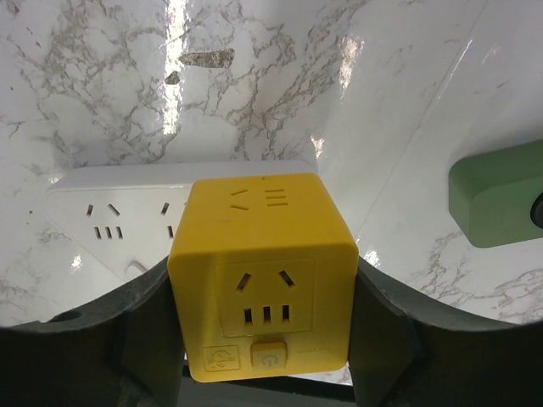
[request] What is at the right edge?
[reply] It is a green, box-shaped object with a dark round part.
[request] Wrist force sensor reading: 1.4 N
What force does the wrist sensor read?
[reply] 1.4 N
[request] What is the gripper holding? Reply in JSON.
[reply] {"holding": "yellow socket adapter"}
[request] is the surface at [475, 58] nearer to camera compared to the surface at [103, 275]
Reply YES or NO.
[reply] YES
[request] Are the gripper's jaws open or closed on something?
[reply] The jaws are closed around an object.
